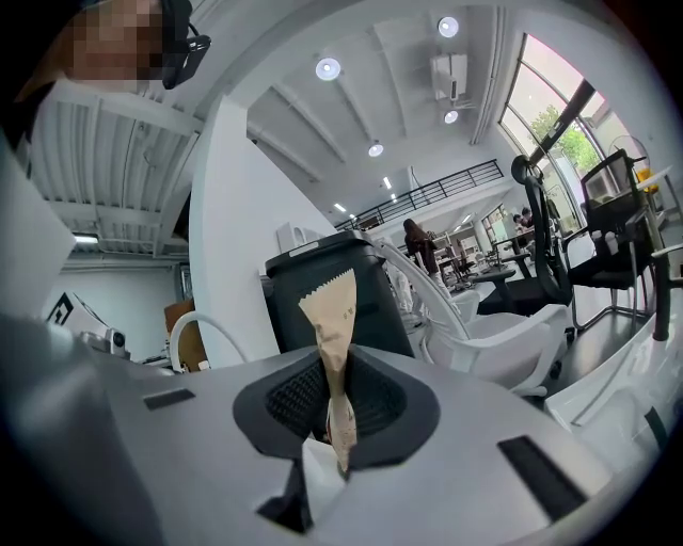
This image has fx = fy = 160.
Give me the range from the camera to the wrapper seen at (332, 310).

About 10.1 centimetres from the camera.

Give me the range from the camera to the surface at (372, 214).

About 563.4 centimetres from the camera.

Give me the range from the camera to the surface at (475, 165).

About 378.5 centimetres from the camera.

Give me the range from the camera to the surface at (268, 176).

About 235.4 centimetres from the camera.

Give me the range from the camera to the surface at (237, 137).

About 72.4 centimetres from the camera.

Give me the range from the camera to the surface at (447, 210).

About 432.6 centimetres from the camera.

